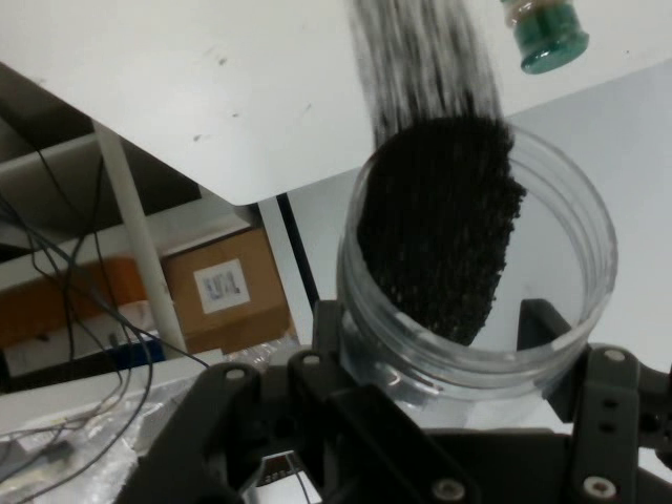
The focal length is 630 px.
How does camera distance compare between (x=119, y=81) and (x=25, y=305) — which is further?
(x=25, y=305)

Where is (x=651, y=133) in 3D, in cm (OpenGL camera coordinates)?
(50.1, 18.7, -102.1)

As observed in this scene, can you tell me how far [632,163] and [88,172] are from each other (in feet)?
3.27

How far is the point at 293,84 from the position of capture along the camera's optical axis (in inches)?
20.20

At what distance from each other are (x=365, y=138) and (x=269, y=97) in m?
0.20

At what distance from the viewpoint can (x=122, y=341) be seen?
1184 millimetres

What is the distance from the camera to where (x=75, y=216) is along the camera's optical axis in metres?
1.43

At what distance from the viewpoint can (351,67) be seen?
0.52 meters

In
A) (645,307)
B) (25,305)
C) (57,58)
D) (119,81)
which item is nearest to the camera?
(57,58)

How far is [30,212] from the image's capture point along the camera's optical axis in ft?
4.45

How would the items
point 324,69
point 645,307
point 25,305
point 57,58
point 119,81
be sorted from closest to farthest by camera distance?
1. point 57,58
2. point 119,81
3. point 324,69
4. point 645,307
5. point 25,305

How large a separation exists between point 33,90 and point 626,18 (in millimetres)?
1162

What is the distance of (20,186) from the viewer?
1232mm

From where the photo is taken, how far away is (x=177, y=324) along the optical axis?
115.6 centimetres

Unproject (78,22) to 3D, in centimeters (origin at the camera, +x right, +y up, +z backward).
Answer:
(-14.1, 12.5, -34.9)

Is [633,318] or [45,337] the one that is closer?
[633,318]

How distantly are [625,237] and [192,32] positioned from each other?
865 mm

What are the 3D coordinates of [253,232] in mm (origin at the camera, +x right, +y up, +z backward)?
(-172, 39, -1311)

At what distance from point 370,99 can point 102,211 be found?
930 millimetres

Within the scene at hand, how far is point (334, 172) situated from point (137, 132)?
32.8 cm

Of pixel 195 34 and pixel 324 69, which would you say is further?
pixel 324 69

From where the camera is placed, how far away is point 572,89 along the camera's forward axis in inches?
31.80

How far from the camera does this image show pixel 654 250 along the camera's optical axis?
1.04 meters
